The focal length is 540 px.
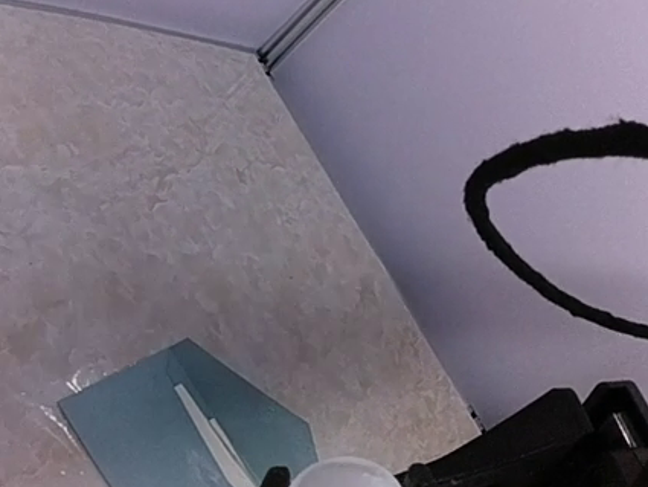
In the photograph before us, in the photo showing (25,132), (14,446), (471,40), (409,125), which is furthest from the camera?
(409,125)

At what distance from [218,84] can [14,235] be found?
39.1 cm

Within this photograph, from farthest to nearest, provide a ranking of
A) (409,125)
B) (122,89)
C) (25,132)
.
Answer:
(409,125) > (122,89) > (25,132)

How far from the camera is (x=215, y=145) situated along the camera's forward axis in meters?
0.604

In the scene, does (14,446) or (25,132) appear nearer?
(14,446)

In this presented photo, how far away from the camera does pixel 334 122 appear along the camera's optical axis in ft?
2.716

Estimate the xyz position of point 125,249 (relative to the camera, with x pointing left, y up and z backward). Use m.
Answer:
(0.166, -0.006, -0.432)

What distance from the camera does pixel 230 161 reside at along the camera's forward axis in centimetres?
60.9

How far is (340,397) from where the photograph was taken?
0.518m

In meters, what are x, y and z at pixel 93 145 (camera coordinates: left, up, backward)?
(0.215, 0.089, -0.466)

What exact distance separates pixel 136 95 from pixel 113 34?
10.2 cm

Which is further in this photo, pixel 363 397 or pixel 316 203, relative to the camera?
pixel 316 203

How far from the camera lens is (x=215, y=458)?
37.6 centimetres

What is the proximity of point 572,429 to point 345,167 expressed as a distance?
71.1cm

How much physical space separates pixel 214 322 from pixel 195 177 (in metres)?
0.168

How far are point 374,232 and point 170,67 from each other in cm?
38.2

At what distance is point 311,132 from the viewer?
0.853m

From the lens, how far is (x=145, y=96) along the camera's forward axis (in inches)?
21.98

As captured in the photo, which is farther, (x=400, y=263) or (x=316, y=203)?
(x=400, y=263)

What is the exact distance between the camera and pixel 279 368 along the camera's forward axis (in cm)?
48.3

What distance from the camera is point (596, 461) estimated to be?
0.432 feet

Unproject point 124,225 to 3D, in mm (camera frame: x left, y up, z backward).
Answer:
(172, 15, -444)

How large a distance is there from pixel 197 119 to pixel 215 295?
23.3 cm
